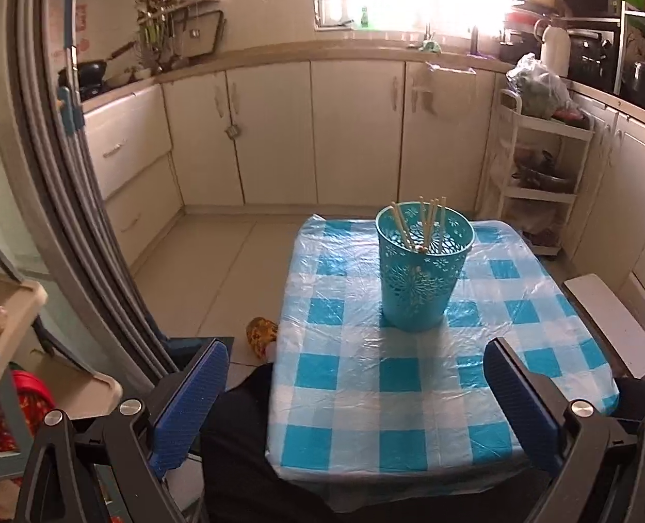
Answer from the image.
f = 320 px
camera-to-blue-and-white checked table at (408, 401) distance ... 0.37 m
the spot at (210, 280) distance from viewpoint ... 1.23 m
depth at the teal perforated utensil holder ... 0.37 m
